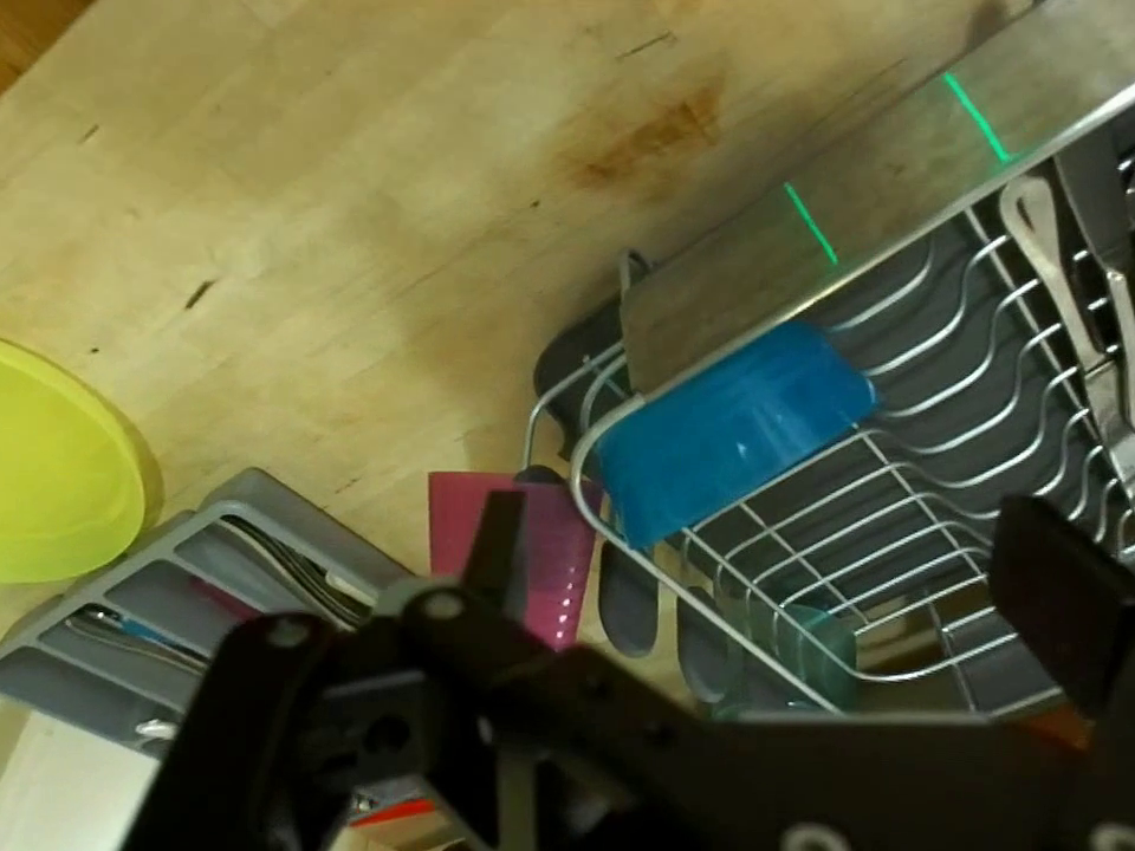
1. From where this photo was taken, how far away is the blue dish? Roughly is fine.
30 cm
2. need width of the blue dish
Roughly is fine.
5 cm
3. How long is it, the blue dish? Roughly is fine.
10 cm
